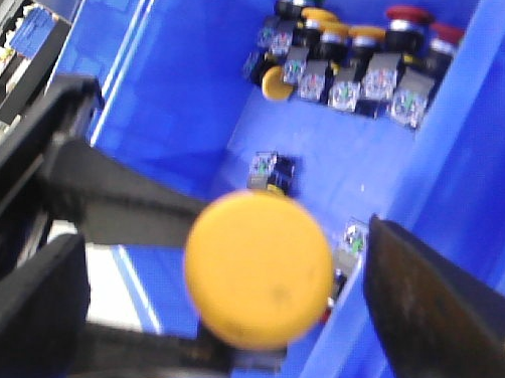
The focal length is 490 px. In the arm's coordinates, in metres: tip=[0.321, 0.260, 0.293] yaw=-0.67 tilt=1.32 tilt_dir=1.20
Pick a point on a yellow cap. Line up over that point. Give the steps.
Yellow cap: at (259, 269)
Where the gripper would land: (270, 283)
Gap right in the image ≈ -0.002 m
Gap up in the image ≈ 0.004 m
Image right, in the arm's axes = (cos(yaw), sin(yaw)) = (cos(-0.67), sin(-0.67)) = (0.784, -0.621)
Image up, in the arm's axes = (-sin(yaw), cos(yaw)) = (0.621, 0.784)
Move = gap right * image right + gap up * image up = -0.002 * (0.784, -0.621) + 0.004 * (0.621, 0.784) = (0.001, 0.004) m
New position = tip + move = (0.321, 0.260) + (0.001, 0.004) = (0.322, 0.264) m
Length of the move = sqrt(0.001^2 + 0.004^2) = 0.004 m
Lined up before moving (within 0.02 m)? 0.004 < 0.02, so yes
